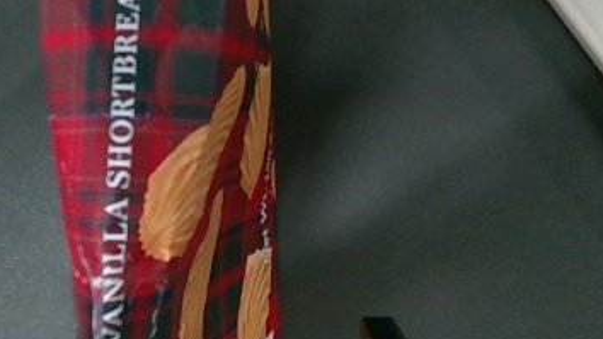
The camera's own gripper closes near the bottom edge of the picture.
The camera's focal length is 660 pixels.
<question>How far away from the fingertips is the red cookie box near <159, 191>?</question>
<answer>Around 61 mm</answer>
